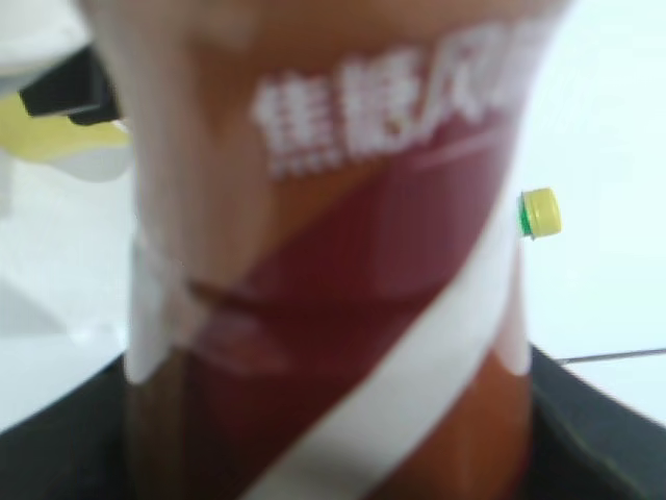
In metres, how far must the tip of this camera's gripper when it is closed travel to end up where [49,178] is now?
0.224

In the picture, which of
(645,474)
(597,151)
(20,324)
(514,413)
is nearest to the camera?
(645,474)

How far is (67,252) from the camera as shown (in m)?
0.273

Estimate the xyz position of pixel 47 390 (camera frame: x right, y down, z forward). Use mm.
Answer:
(-135, 75, 242)

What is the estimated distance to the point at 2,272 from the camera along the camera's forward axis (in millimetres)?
242

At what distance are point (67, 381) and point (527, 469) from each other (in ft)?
0.790

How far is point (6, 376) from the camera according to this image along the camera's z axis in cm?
23.0

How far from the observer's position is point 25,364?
0.779 feet

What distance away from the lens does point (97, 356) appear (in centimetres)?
26.8

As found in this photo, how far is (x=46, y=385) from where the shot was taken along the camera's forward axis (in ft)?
0.796

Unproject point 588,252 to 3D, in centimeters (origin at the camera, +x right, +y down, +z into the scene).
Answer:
(18.9, 1.6, 38.4)

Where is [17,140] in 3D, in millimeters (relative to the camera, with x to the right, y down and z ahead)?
(-148, -42, 239)

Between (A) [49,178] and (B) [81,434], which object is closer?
(B) [81,434]

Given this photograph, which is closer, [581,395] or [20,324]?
[581,395]

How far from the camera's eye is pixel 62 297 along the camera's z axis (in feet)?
0.865

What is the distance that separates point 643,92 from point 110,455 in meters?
0.404

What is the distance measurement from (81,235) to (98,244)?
0.034 feet

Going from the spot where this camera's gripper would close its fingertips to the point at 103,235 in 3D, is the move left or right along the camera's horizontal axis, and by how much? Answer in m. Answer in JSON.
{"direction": "left", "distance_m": 0.132}

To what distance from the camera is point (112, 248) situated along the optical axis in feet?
0.978

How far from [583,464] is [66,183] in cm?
29.0

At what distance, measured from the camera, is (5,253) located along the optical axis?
24.7 centimetres

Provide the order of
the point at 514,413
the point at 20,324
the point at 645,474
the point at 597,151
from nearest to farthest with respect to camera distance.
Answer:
1. the point at 645,474
2. the point at 514,413
3. the point at 20,324
4. the point at 597,151

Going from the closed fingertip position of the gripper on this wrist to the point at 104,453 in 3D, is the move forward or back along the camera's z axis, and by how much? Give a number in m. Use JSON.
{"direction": "back", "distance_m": 0.055}

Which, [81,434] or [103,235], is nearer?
[81,434]

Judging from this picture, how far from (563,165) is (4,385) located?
36.6 centimetres

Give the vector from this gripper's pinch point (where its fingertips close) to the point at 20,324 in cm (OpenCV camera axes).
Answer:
(-14.6, 1.8, 12.0)
